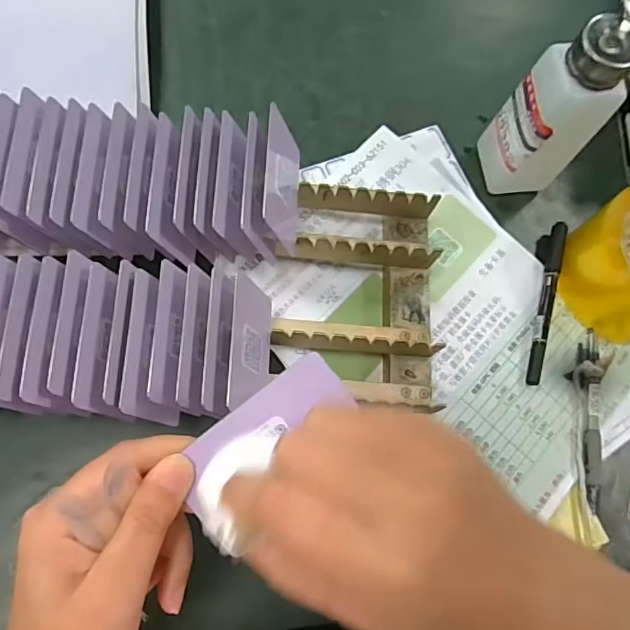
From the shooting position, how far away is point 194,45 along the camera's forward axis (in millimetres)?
453

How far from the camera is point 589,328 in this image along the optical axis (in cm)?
41.3

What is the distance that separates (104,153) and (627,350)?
41.0 cm

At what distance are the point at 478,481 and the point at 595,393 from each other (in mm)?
263

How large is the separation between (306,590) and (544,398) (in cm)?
28.7

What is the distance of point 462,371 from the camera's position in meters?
0.392

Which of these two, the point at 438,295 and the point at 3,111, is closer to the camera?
the point at 3,111

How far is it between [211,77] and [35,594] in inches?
16.00

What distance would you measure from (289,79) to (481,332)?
266 millimetres

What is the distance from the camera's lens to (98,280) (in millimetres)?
293

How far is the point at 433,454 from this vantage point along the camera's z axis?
17.6 centimetres

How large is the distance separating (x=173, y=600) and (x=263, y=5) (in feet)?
1.576

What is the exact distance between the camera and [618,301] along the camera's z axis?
1.307 ft

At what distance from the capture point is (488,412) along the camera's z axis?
1.256 feet

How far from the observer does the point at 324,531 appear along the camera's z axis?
0.498 feet

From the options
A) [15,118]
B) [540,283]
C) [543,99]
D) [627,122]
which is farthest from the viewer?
[627,122]

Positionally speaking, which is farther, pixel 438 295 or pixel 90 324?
pixel 438 295

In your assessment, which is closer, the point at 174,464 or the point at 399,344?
the point at 174,464

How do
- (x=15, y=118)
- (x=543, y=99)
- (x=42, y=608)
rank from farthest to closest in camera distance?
(x=543, y=99) > (x=15, y=118) > (x=42, y=608)

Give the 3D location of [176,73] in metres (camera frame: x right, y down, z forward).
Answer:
(-0.117, -0.196, 0.442)

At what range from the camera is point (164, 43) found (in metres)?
0.452

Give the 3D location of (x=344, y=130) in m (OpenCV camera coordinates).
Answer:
(0.023, -0.149, 0.450)

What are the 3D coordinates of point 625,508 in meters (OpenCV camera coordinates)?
(0.227, 0.144, 0.373)
